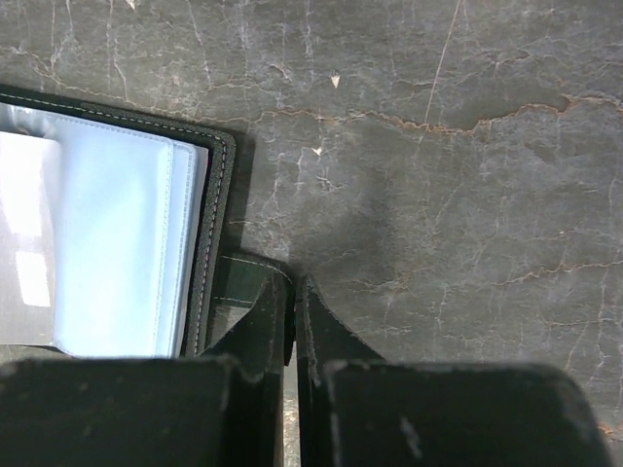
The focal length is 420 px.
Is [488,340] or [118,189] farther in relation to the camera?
[488,340]

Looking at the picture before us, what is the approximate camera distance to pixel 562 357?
166 mm

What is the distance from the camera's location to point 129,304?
154mm

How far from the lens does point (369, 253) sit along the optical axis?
6.19 inches

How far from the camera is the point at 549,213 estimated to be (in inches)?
5.95

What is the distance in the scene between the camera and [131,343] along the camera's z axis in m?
0.159

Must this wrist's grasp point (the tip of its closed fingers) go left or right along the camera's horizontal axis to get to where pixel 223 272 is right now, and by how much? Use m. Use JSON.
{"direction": "left", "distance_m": 0.027}

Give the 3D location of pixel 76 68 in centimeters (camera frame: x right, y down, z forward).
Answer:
(-8.2, -5.7, 14.3)

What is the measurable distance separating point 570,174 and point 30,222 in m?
0.192

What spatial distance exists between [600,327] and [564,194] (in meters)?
0.055

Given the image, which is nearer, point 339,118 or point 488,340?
point 339,118

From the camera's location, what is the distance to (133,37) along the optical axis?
0.457 feet

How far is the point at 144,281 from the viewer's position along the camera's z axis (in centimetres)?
15.1

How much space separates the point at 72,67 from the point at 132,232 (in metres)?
0.061

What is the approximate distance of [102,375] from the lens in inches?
1.30

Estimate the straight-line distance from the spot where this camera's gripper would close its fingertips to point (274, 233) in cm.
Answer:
2.0

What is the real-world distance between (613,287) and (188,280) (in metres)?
0.156

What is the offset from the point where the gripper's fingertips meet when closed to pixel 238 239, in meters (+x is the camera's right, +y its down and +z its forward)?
(-0.020, -0.015, 0.008)

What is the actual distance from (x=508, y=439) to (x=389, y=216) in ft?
0.409

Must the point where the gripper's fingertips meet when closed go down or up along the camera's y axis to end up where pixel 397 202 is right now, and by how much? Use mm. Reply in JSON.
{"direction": "up", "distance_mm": 28}

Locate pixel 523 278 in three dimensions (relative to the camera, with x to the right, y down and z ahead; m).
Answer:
(0.078, 0.017, 0.158)

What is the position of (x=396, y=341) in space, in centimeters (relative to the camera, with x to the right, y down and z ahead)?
(3.3, 4.2, 16.7)

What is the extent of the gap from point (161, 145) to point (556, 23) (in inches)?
5.21

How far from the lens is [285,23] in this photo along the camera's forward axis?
13.7cm

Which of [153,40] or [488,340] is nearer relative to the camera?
[153,40]
